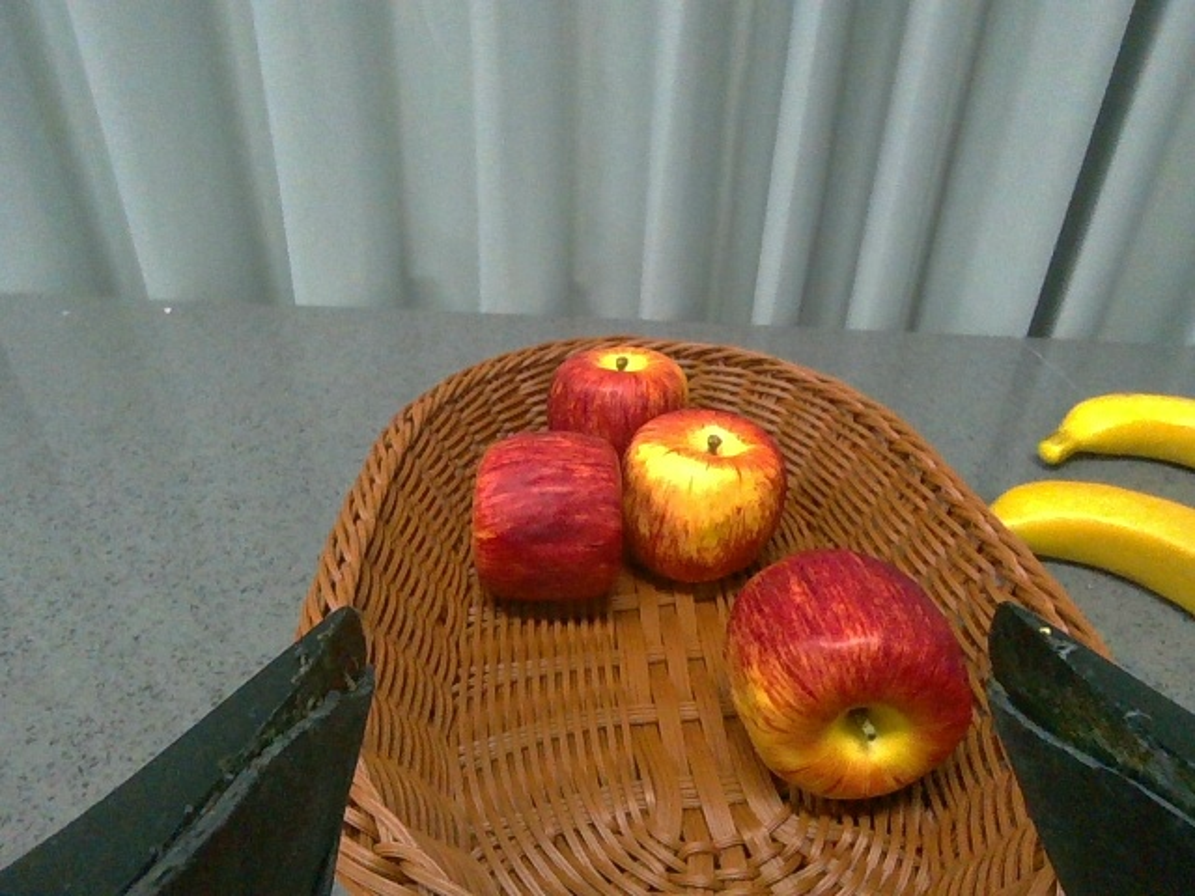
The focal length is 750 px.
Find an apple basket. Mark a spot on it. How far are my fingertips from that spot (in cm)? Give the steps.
Where the fingertips would meet: at (662, 615), depth: about 10.2 cm
Apple basket: at (557, 747), depth: about 24.9 cm
Ahead = object depth - fingertip depth = 24.9 - 10.2 = 14.7 cm
Right of the fingertips: about -2.2 cm
Down from the fingertips: about 7.5 cm
Total distance = sqrt(ahead^2 + right^2 + down^2) = sqrt(14.7^2 + (-2.2)^2 + 7.5^2) = 16.6 cm
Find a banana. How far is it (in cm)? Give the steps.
Position in the image: (1117, 531)
Edges: (1090, 564), (1119, 487)
Apparent size = sqrt((1119 - 1090)^2 + (564 - 487)^2) = 82 px
Actual size: about 4.0 cm
Distance from the camera = focal length * actual size / apparent size = 750 * 4.0 / 82 = 36.6 cm
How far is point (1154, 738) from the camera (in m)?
0.073
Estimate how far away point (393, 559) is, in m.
0.274
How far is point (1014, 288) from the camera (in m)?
0.630
